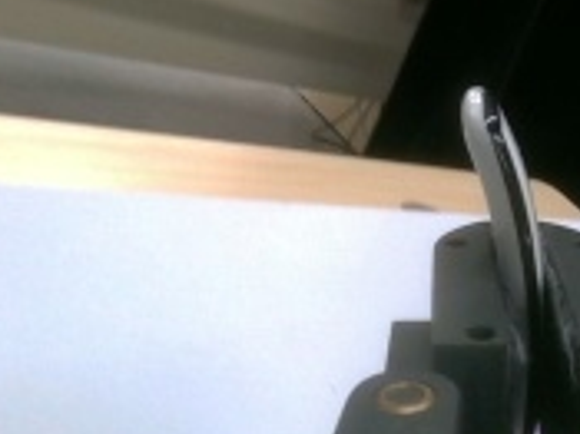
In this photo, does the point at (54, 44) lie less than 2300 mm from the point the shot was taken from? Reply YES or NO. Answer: YES.
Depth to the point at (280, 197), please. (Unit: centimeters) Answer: Approximately 49.1 cm.
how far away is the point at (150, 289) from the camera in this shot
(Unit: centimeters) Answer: Approximately 33.5 cm.
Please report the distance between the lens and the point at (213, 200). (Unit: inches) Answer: Approximately 16.4 in.
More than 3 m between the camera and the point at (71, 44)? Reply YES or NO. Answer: NO.
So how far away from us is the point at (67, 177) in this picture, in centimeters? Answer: Approximately 41.9 cm.
